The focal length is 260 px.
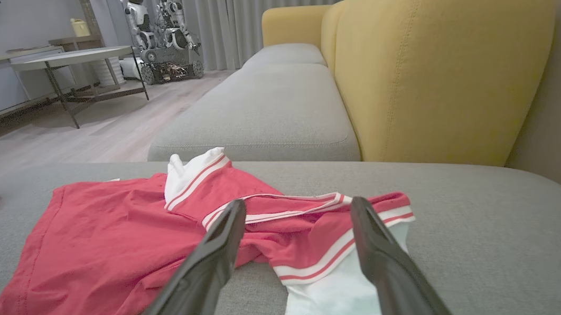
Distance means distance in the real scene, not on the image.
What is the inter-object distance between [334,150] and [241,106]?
335 mm

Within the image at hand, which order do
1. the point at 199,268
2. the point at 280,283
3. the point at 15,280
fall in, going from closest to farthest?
the point at 199,268 < the point at 280,283 < the point at 15,280

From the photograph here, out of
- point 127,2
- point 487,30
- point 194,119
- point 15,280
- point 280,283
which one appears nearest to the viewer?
point 280,283

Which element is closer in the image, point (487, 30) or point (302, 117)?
point (487, 30)

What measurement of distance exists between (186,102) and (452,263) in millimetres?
2404

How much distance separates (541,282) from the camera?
0.216 metres

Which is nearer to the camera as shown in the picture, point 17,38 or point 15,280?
point 15,280

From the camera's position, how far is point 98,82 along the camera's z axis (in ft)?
10.494

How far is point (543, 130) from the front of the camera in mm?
480

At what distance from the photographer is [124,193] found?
1.185 feet

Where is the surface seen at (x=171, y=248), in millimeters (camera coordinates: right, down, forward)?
(-108, 90, 254)

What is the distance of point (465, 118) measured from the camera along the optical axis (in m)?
0.511

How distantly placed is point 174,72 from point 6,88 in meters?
1.538

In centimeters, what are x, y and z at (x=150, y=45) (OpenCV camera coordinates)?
(-159.1, -137.5, 341.6)

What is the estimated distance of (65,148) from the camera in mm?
1614

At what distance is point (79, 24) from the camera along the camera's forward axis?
8.874ft

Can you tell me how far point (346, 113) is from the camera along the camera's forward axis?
2.848 ft

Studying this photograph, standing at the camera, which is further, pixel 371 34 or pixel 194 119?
pixel 194 119

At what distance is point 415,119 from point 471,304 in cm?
40.1

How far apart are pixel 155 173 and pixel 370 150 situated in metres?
0.477

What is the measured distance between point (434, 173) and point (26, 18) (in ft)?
11.670

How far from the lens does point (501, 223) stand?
0.290 metres

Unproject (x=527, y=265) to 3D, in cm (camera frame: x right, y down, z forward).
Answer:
(25.3, 10.9, 23.5)
